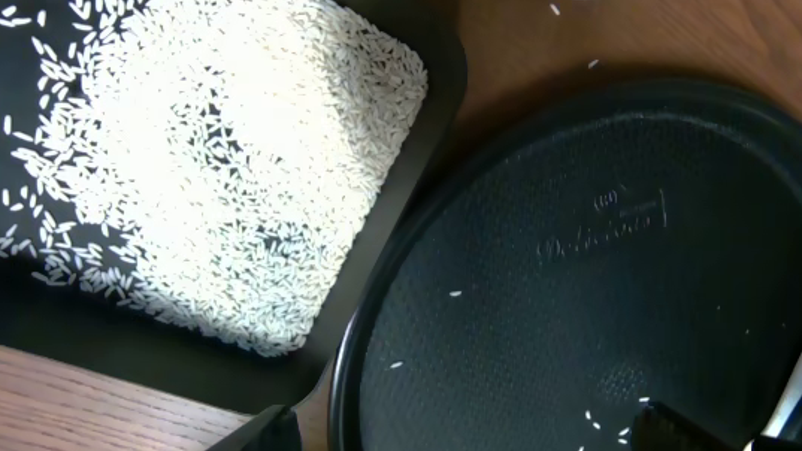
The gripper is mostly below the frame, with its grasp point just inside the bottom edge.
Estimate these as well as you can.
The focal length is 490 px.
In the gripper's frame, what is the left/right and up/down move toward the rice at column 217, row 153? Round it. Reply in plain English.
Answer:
Lining the jaws up with the rice at column 217, row 153 requires a translation of 11 cm left and 2 cm up.
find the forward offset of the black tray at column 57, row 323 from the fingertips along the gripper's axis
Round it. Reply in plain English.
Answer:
Ignoring sideways offset, the black tray at column 57, row 323 is ahead of the fingertips along the tool axis by 10 cm.
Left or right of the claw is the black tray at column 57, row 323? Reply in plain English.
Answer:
Relative to the end effector, the black tray at column 57, row 323 falls on the left.
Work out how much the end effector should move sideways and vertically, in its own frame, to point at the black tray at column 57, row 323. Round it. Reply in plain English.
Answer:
Aligning the claw with the black tray at column 57, row 323 in the end effector's frame takes 17 cm left and 4 cm down.
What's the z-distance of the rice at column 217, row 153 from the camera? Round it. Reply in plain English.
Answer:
Along the camera's viewing axis, the rice at column 217, row 153 is 21 cm out.
